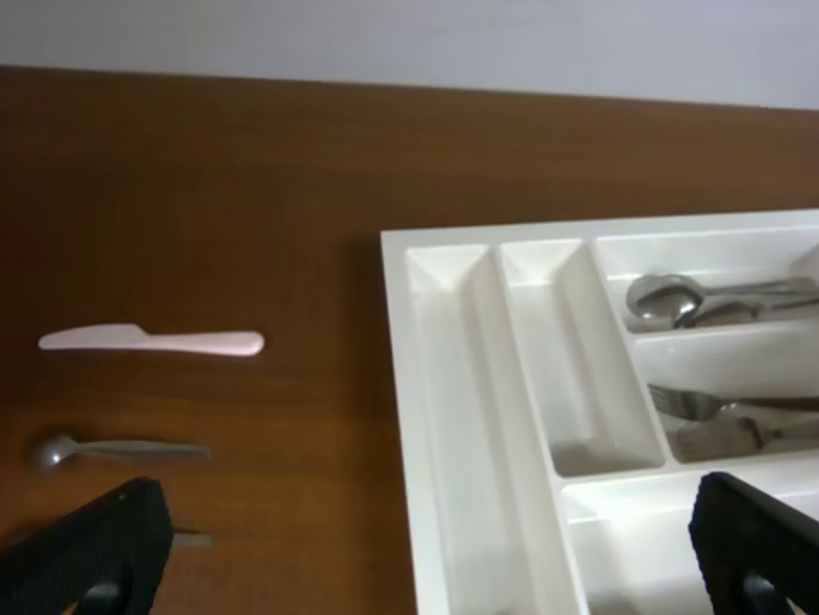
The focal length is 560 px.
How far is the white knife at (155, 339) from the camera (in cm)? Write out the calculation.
Actual size ≈ 17.4 cm
Opposite edges: (45, 335), (263, 343)
Size in pixels = √((263 - 45)² + (343 - 335)²) = 218 px
Depth = focal length × actual size / size in pixels = 560 × 17.4 / 218 = 44.7 cm
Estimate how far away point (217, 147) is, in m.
0.570
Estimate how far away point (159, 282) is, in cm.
47.2
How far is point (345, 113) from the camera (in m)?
0.614
